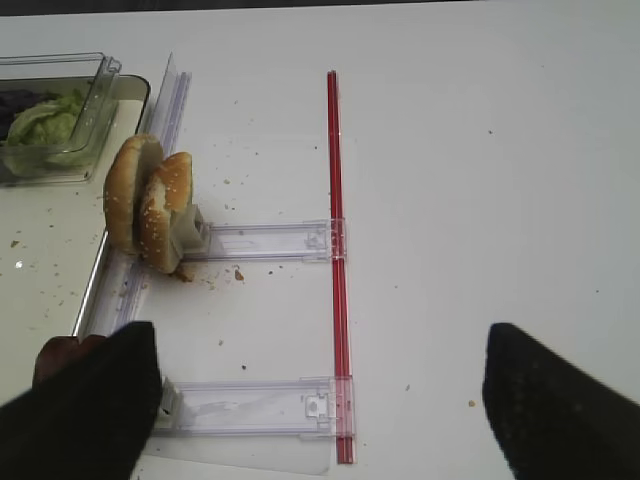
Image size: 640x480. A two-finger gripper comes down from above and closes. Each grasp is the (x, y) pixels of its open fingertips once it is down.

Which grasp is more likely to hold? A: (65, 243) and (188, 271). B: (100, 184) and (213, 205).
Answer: B

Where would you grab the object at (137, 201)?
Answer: [[85, 212], [213, 183]]

